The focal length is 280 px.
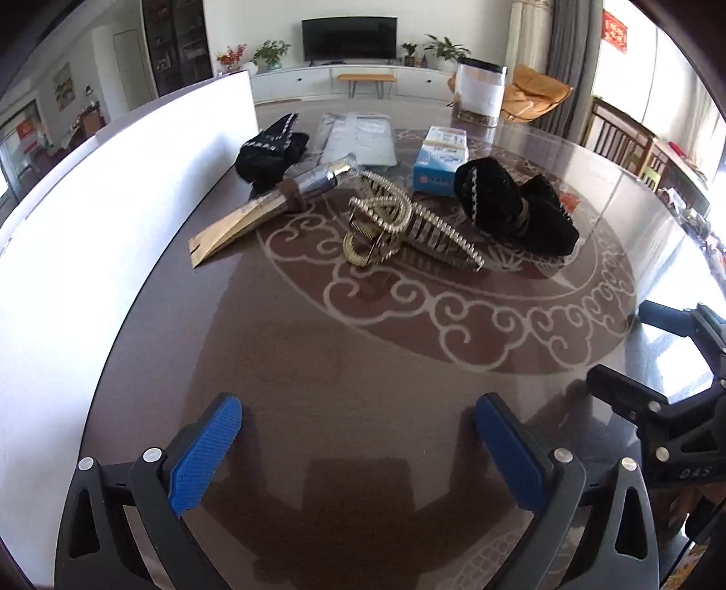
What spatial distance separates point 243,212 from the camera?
0.573 feet

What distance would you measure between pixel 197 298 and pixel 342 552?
152 millimetres

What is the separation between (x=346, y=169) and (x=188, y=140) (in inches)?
5.50

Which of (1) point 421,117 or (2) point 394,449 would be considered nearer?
(2) point 394,449

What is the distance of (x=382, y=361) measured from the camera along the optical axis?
126 mm

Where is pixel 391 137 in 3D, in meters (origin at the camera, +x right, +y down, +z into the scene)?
(0.038, -0.189, 0.254)

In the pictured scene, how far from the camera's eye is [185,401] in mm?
113

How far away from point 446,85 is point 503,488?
298.2cm

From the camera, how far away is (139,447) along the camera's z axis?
3.81 inches

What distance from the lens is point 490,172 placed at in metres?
0.137

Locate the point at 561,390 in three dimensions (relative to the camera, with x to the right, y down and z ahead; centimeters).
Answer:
(10.8, 4.0, 11.2)

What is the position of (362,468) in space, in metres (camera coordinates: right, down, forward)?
(0.003, 0.062, 0.099)

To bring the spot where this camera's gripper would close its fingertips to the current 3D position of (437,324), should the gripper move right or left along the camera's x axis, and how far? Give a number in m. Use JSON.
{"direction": "right", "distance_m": 0.042}

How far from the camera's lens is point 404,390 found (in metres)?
0.118

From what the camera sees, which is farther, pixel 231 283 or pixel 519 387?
pixel 231 283

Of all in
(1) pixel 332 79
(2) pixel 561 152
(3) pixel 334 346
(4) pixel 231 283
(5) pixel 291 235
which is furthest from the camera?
(1) pixel 332 79

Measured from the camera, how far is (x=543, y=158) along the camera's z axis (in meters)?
0.290

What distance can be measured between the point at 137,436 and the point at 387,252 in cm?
17.0

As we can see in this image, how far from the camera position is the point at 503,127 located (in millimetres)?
359

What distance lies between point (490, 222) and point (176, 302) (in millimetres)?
198

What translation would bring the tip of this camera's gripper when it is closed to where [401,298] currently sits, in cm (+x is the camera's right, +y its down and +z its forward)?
(2.5, -4.3, 1.5)

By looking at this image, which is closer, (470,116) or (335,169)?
(335,169)

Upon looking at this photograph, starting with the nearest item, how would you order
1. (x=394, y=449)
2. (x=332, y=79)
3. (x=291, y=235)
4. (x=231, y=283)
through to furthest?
1. (x=394, y=449)
2. (x=231, y=283)
3. (x=291, y=235)
4. (x=332, y=79)

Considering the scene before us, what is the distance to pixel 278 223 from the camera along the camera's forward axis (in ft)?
0.602

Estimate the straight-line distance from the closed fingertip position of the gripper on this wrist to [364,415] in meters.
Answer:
0.021

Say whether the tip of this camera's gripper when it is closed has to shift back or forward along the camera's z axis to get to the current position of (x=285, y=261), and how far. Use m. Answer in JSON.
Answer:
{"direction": "forward", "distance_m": 0.032}

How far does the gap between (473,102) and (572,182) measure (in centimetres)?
20.0
